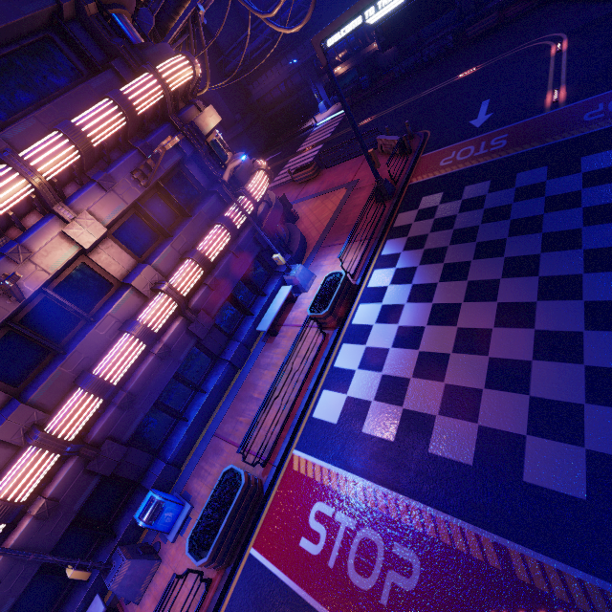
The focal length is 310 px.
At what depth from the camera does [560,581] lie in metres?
4.98

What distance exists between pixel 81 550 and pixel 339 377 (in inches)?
380

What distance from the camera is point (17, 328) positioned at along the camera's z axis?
8.05 metres

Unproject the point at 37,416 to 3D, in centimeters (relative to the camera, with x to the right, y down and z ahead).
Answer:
(-712, 293, 812)

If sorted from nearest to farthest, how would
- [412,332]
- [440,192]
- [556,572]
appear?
[556,572] < [412,332] < [440,192]

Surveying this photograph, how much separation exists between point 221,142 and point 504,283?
44.2 meters

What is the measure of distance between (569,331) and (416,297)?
4.16 metres

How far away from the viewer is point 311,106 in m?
38.0

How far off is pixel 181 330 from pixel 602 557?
11654 mm

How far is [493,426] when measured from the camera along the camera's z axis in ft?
22.5

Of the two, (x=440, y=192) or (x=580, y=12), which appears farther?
(x=580, y=12)

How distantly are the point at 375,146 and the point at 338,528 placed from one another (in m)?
21.4

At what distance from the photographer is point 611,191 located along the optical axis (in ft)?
29.7

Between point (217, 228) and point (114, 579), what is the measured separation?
10992 mm

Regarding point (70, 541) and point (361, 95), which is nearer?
point (70, 541)

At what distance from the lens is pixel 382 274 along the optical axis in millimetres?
12227

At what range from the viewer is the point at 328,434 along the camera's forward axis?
898cm

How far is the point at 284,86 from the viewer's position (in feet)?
122

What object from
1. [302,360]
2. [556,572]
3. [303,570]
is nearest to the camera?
[556,572]

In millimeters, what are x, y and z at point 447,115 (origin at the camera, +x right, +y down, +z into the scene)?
(8477, -11465, 18391)

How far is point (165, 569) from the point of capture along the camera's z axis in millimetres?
8812

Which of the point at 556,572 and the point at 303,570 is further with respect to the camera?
the point at 303,570

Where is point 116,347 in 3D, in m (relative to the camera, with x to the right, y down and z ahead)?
(-5.59, 1.23, 9.02)
